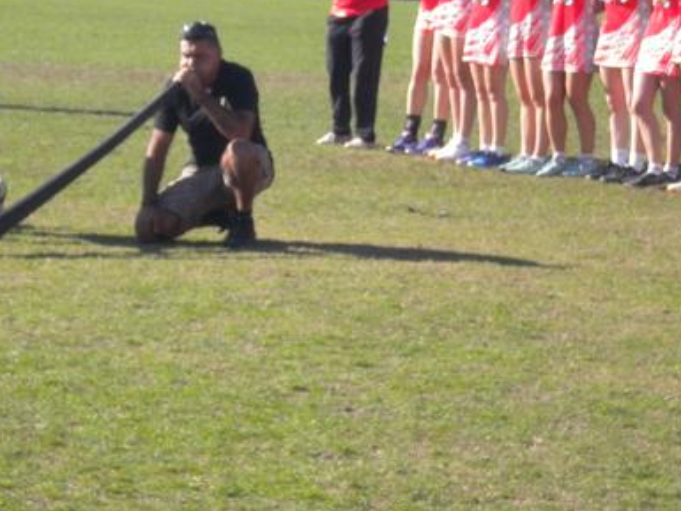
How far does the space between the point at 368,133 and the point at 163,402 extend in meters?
8.64

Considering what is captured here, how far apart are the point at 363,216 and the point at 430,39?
4.01 metres

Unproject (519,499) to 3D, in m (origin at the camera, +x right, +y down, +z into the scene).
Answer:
(0.55, 0.75, 5.95)

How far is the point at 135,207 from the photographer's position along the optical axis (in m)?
11.7

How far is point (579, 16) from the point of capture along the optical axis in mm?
13671

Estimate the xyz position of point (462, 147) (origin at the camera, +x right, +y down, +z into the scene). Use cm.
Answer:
(92, -82, 1459)

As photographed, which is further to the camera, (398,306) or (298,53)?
(298,53)

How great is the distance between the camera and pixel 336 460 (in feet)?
20.5

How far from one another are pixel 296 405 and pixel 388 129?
34.4ft

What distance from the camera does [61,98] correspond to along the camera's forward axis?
18.5 meters

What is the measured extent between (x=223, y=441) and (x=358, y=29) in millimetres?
9134

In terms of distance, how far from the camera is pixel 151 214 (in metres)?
10.1

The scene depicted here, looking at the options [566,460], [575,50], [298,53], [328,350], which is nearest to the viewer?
[566,460]

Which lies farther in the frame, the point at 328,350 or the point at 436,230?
the point at 436,230

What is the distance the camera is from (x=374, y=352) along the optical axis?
25.5 feet

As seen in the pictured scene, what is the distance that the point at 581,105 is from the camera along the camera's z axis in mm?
13875

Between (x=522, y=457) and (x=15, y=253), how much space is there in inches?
165

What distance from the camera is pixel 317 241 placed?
10.5m

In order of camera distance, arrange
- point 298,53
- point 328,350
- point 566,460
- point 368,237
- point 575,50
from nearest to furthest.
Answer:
point 566,460 < point 328,350 < point 368,237 < point 575,50 < point 298,53

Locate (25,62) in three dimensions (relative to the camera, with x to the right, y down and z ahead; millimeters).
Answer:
(-3801, -2328, 23030)

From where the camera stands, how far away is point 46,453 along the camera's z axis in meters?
6.21

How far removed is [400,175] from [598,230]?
2.56 metres

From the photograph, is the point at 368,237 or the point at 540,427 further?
the point at 368,237
